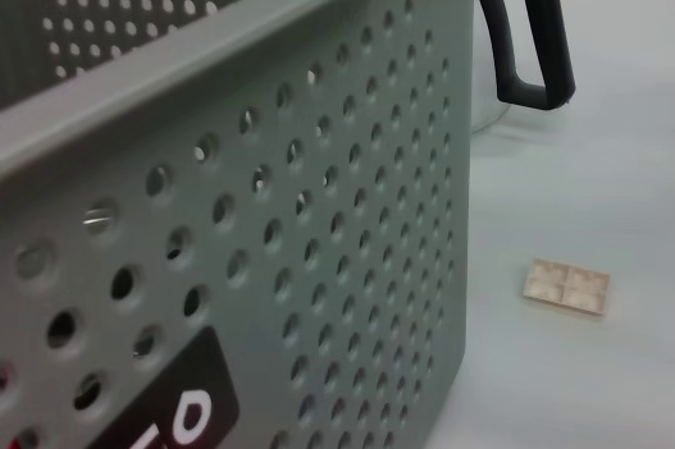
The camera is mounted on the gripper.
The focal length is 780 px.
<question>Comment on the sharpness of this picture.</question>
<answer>The picture is somewhat soft and grainy, with the nearest part of the basket looking blurry.</answer>
<question>Could you estimate how far the beige block at [565, 284] is from the camera, in centimeters? Round it. Just the number.</question>
<answer>30</answer>
<question>length the beige block at [565, 284] please
(Unit: centimeters) Round it. Just the number.</question>
<answer>3</answer>
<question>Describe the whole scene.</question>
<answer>A grey plastic basket with rows of round holes fills much of the view, with a dark label bearing white lettering near the bottom. To its right, a small beige rectangular piece divided into four sections lies on a pale surface. A black, angular handle-like object is partly visible at the top.</answer>
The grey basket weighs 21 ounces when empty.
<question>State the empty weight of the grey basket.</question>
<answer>The grey basket weighs 21 ounces when empty.</answer>
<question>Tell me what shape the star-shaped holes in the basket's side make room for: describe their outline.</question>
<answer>They're round, not star-shaped.</answer>
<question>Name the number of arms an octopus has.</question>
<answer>An octopus has eight arms.</answer>
